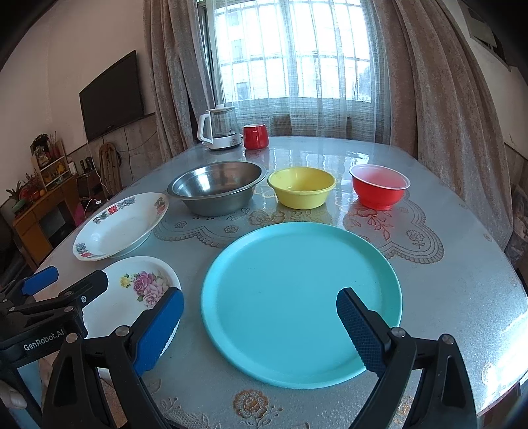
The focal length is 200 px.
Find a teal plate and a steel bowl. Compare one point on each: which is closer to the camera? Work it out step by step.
Teal plate: pixel (300, 304), depth: about 18.3 cm
Steel bowl: pixel (216, 186), depth: about 39.6 cm
Comparison: 18.3 < 39.6
Closer to the camera: teal plate
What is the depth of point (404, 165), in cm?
49.4
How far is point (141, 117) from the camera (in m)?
1.20
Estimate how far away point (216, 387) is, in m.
0.12
